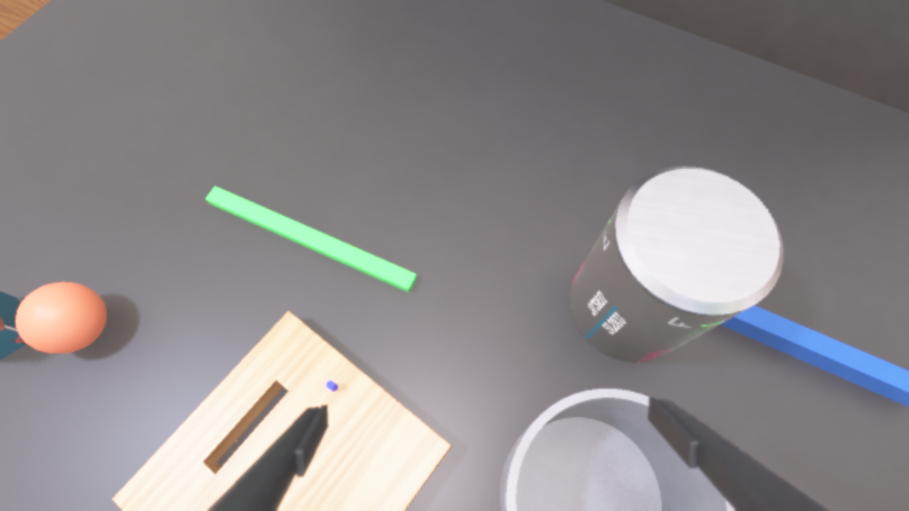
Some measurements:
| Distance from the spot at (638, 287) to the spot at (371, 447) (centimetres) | 16.5 |
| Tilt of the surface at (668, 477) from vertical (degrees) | 2 |
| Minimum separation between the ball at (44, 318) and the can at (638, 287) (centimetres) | 28.8 |
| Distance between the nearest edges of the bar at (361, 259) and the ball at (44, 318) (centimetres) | 8.8 |
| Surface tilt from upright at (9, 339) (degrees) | 0 |
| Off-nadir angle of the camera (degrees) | 23 |
